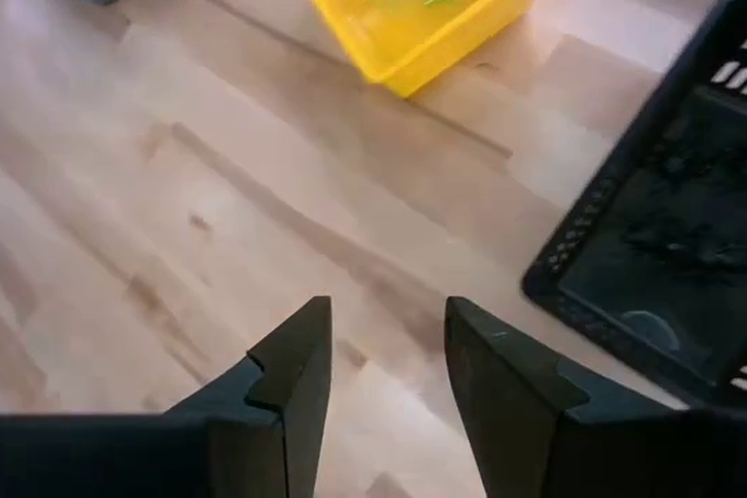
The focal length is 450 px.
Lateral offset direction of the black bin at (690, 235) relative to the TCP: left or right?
right
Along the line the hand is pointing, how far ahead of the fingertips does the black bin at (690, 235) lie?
about 11.4 centimetres
